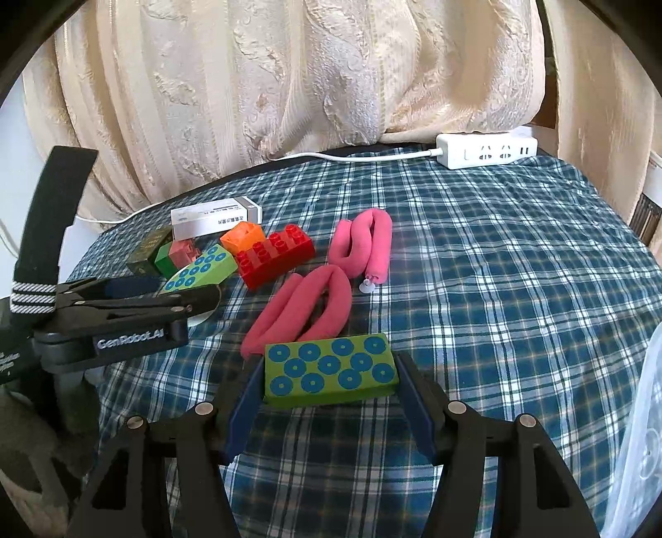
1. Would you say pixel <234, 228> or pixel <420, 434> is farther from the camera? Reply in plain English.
It would be pixel <234, 228>.
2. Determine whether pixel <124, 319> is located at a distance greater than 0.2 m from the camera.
No
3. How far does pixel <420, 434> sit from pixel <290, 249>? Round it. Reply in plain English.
Somewhere around 0.16 m.
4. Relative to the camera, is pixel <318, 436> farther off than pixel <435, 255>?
No
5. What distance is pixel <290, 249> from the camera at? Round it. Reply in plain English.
I'd estimate 0.20 m.
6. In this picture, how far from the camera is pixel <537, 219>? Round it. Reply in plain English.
Roughly 0.19 m from the viewpoint.
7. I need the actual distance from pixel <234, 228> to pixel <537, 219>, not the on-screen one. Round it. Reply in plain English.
Somewhere around 0.30 m.
